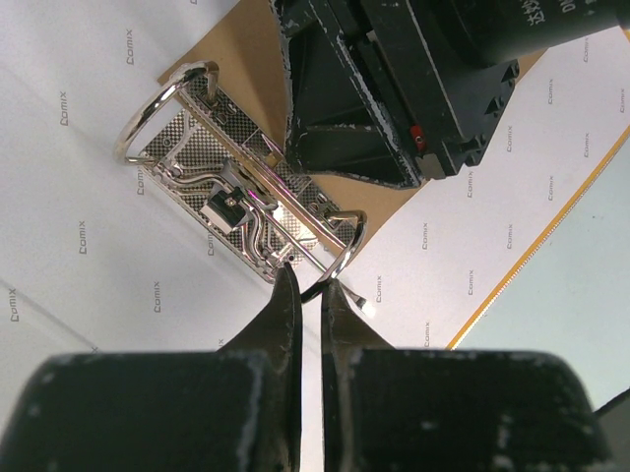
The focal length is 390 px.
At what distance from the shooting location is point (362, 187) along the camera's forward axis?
8.96 inches

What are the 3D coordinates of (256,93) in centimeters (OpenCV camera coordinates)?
(-3.4, -8.0, 21.0)

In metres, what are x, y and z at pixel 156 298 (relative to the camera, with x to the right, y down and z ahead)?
(-0.086, 0.031, 0.203)

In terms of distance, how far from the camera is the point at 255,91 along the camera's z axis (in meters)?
0.209

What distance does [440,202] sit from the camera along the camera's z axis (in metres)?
0.242

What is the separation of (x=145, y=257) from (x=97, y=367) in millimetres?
179

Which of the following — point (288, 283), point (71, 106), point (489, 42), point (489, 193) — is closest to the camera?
point (489, 42)

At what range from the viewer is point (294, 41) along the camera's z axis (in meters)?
0.129

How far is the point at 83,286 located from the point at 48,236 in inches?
1.16

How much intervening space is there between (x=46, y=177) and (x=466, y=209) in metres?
0.237

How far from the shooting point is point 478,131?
0.393 feet

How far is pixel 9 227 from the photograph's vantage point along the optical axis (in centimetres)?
18.3

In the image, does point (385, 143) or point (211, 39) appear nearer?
point (385, 143)

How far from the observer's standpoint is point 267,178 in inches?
8.22

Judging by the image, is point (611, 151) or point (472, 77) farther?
point (611, 151)

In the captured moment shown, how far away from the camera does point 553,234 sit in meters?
0.269

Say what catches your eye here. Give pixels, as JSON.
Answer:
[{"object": "metal ring clip", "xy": [231, 210]}]

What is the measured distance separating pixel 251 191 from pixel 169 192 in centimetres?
4.2
